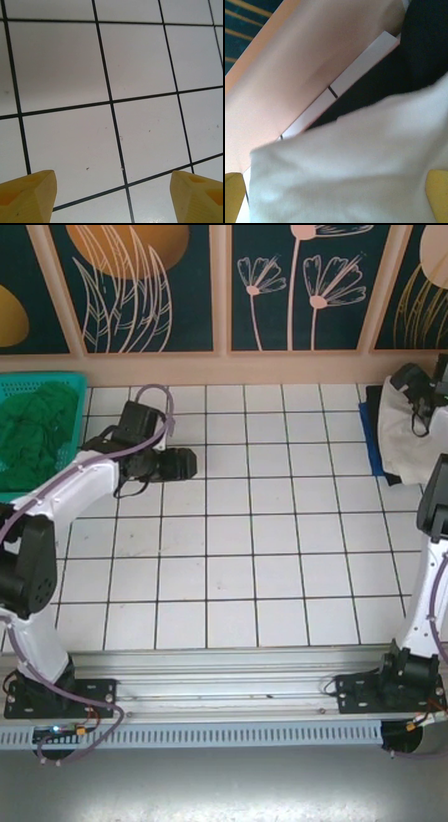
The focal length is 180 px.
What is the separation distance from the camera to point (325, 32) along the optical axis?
0.597 feet

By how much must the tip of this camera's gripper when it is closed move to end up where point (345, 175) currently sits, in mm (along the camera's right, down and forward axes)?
(6, 3, 16)

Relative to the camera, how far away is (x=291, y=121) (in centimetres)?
25.3

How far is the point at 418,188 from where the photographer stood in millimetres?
97

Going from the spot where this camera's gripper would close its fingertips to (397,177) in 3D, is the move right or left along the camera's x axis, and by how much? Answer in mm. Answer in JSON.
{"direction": "right", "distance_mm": 35}

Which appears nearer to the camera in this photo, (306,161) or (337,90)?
(306,161)

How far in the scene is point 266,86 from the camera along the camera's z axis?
0.630ft

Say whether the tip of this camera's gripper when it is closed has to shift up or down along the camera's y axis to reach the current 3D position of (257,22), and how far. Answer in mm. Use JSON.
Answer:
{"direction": "up", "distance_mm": 107}

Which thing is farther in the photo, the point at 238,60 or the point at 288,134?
the point at 288,134

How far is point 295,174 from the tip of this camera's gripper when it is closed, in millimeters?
33

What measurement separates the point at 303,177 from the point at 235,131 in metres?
0.14

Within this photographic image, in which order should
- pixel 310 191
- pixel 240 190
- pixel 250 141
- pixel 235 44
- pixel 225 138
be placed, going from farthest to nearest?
pixel 250 141, pixel 225 138, pixel 235 44, pixel 310 191, pixel 240 190

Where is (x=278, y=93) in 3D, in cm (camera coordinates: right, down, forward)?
(-6.6, -2.0, 20.6)

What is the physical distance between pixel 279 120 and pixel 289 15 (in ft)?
0.43

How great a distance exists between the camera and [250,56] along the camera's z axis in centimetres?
16.2

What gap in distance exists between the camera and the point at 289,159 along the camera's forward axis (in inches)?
4.60

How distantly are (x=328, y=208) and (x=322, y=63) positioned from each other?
0.499ft

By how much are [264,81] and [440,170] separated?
0.555ft

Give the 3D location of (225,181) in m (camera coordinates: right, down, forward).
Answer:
(-0.048, 0.031, 0.078)

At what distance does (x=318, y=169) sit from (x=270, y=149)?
37mm

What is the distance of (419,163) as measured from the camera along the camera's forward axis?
102 mm

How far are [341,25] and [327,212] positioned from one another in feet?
0.54

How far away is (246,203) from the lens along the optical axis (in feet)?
0.86

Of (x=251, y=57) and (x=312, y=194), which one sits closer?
(x=312, y=194)

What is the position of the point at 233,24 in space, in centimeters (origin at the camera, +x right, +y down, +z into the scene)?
(-7.9, -6.7, 13.8)

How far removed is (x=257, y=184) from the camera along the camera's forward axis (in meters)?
0.11

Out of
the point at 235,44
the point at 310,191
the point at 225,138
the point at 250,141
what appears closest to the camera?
the point at 310,191
